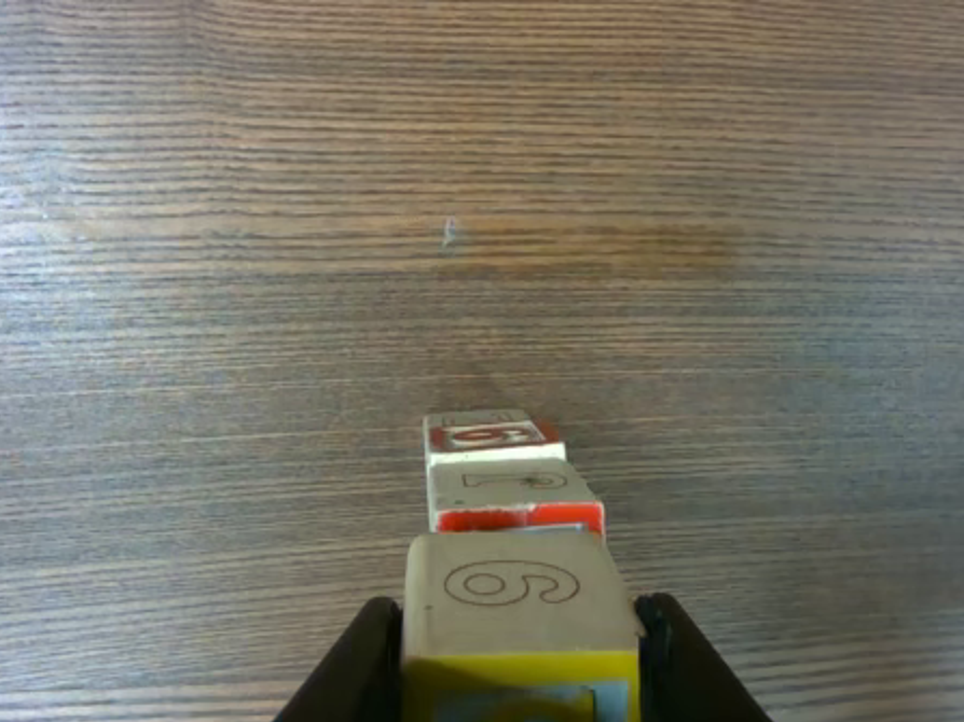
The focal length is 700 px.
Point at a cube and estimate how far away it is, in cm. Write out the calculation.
Position in the image: (520, 623)
Edges: (402, 654), (637, 654)
Size in the image = 637 − 402 = 235 px
Physical size ≈ 2.7 cm
Depth = focal length × physical size / size in the image = 700 × 2.7 / 235 = 8.0 cm
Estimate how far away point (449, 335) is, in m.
0.202
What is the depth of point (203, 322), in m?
0.192
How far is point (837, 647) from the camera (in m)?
0.236
